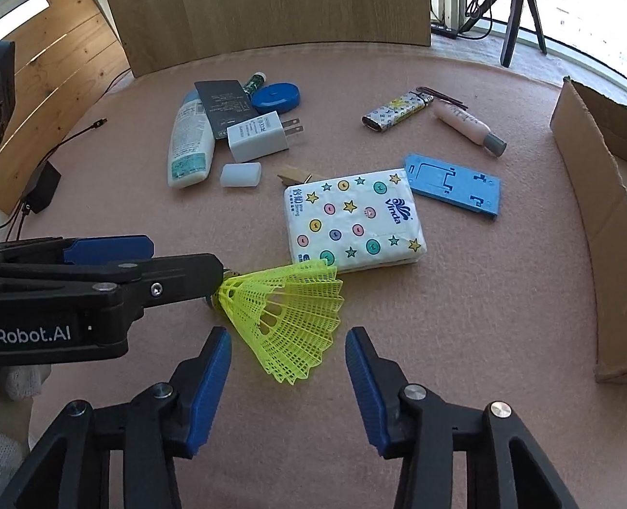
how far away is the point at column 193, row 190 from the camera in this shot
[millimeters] 237 mm
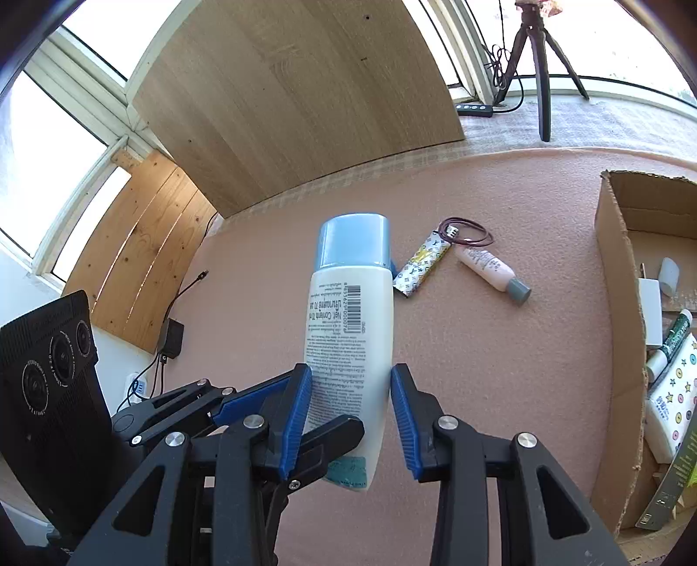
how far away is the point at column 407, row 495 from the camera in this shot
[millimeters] 158 mm
